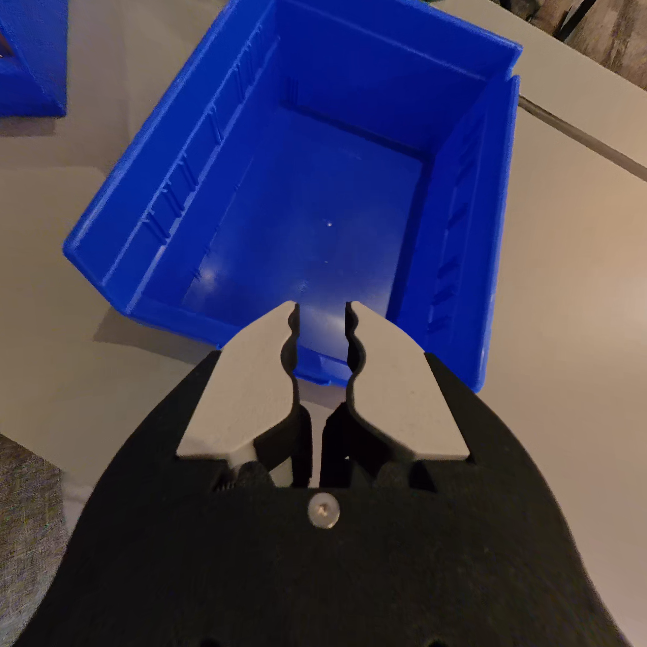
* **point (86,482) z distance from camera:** 7 inches
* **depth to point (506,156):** 7 inches
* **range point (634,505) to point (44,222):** 22 inches
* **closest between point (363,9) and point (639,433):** point (363,9)
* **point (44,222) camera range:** 9 inches
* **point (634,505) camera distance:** 9 inches
